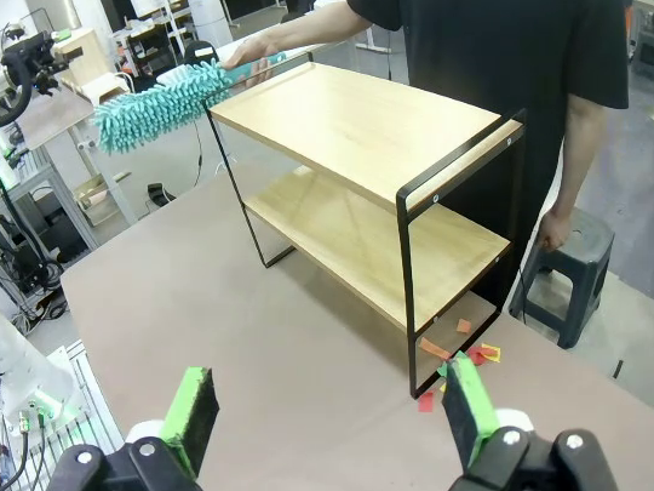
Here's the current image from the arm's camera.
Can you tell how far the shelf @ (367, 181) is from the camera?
41.6 centimeters
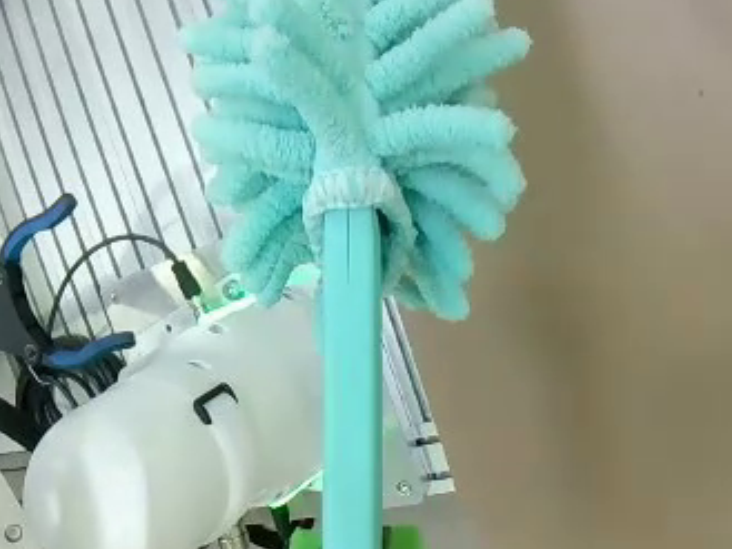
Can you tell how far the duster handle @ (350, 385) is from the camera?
12.4 centimeters
